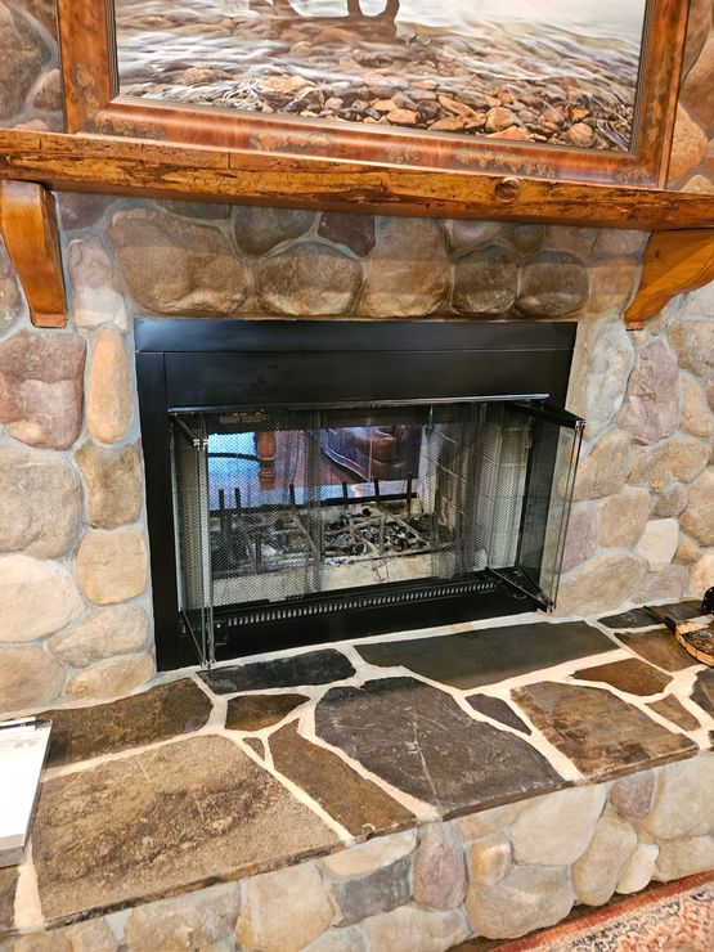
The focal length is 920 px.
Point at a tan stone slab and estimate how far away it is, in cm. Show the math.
Location: (164, 826)
Edge pixels: (32, 849), (308, 808)
Span in pixels = sqrt((308 - 32)^2 + (849 - 808)^2) = 279 px
Physical span: about 54.7 cm
Distance = focal length * physical span / span in pixels = 920 * 54.7 / 279 = 180.4 cm
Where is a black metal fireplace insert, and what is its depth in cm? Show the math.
Location: (351, 477)
Edge pixels: (151, 504), (579, 443)
Span in pixels = sqrt((579 - 151)^2 + (504 - 443)^2) = 432 px
Physical span: about 108.4 cm
Distance = focal length * physical span / span in pixels = 920 * 108.4 / 432 = 230.9 cm
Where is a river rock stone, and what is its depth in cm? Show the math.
Location: (176, 264)
Edge pixels: (109, 227), (242, 300)
Span in pixels = sqrt((242 - 109)^2 + (300 - 227)^2) = 152 px
Physical span: about 31.5 cm
Distance = focal length * physical span / span in pixels = 920 * 31.5 / 152 = 190.7 cm
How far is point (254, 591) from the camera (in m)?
2.33
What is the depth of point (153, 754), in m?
1.99
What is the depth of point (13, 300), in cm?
184.6
